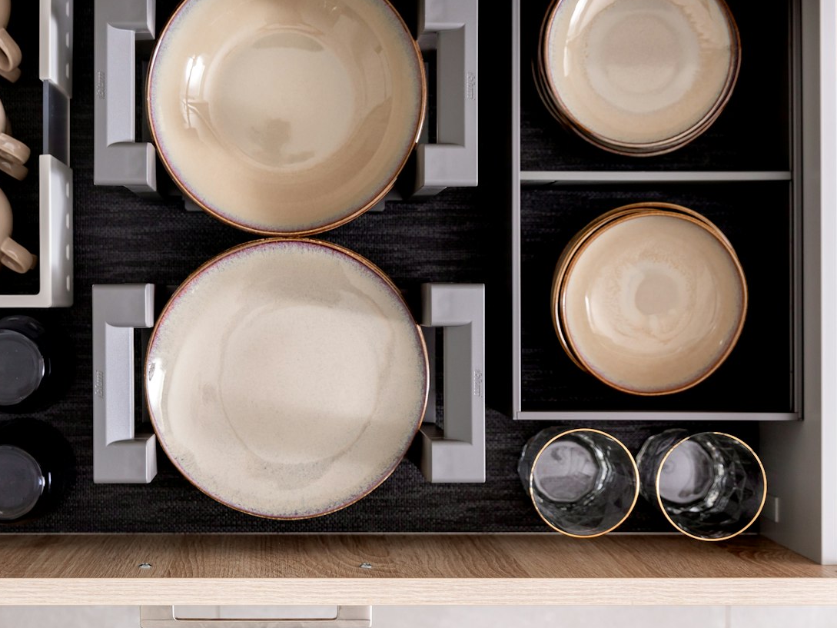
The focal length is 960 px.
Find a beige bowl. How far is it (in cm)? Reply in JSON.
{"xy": [285, 96], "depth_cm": 82.0}
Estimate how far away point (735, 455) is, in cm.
84.9
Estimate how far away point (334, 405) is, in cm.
81.0
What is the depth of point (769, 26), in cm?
86.7
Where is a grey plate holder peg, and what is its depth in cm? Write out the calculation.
Location: (436, 439)
Edge pixels: (91, 383), (485, 383)
Size in the image = 485 - 91 = 394 px
Physical size ≈ 32.5 cm
Depth = focal length · physical size / size in the image = 960 · 32.5 / 394 = 79.2 cm
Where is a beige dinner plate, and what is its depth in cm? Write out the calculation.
Location: (287, 377)
Edge pixels: (151, 417), (422, 337)
Size in the image = √((422 - 151)² + (417 - 337)²) = 283 px
Physical size ≈ 23.9 cm
Depth = focal length · physical size / size in the image = 960 · 23.9 / 283 = 81.1 cm
